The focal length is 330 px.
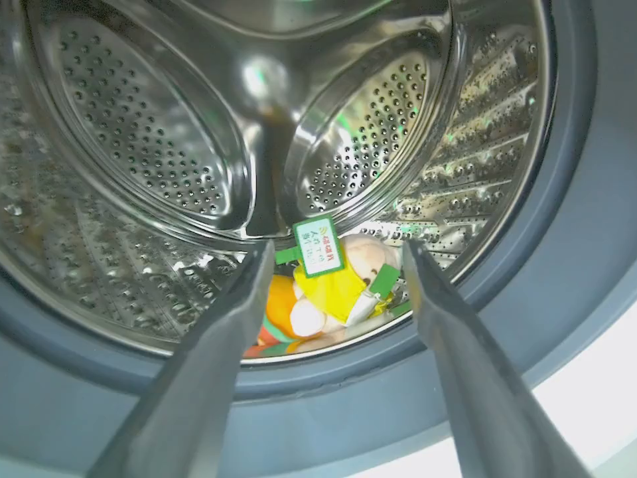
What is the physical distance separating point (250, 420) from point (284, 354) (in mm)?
63

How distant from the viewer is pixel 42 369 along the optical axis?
0.159 meters

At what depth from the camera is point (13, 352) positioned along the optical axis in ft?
0.486

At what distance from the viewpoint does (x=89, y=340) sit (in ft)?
0.649

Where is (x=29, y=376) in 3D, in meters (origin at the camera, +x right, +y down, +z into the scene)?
(-0.128, 0.061, 0.150)

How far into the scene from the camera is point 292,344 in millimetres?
293

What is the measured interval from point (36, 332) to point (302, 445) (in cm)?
16.2

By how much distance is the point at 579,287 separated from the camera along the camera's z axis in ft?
0.560

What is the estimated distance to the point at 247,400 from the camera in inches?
9.65

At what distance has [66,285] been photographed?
7.96 inches

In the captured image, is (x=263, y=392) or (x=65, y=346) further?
(x=263, y=392)

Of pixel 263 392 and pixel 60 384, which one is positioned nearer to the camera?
pixel 60 384

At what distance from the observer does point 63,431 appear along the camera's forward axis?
0.500 feet

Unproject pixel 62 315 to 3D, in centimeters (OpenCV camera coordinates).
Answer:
(-14.1, 4.2, 18.8)

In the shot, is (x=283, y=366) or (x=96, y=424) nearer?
(x=96, y=424)

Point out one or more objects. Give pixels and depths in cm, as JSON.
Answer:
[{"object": "plush toy", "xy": [334, 292], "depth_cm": 30.7}]

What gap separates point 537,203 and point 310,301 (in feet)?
0.668

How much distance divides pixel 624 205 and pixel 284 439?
23.8cm
